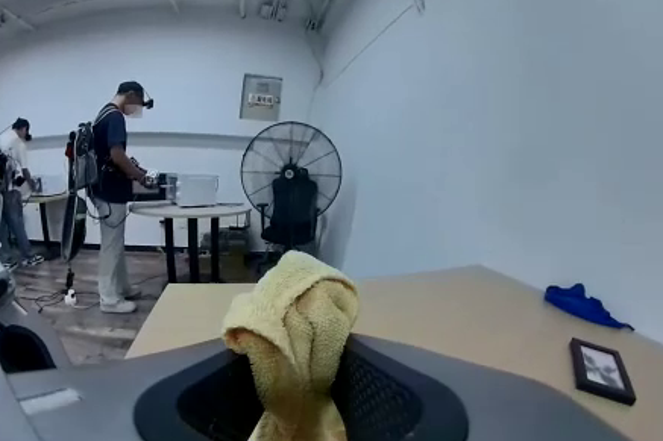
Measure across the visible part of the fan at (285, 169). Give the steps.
True size ≈ 79.4 cm
Edge pixels: (242, 173), (340, 164)
Size in pixels = sqrt((340 - 242)^2 + (173 - 164)^2) = 98 px
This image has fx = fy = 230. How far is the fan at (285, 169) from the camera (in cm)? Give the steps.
Distance from the camera = focal length * true size / size in pixels = 230 * 79.4 / 98 = 186.3 cm
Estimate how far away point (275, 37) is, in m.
2.36
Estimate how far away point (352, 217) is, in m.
1.79
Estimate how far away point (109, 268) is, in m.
1.29
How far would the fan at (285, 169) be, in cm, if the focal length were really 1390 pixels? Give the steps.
Distance from the camera = focal length * true size / size in pixels = 1390 * 79.4 / 98 = 1126.2 cm
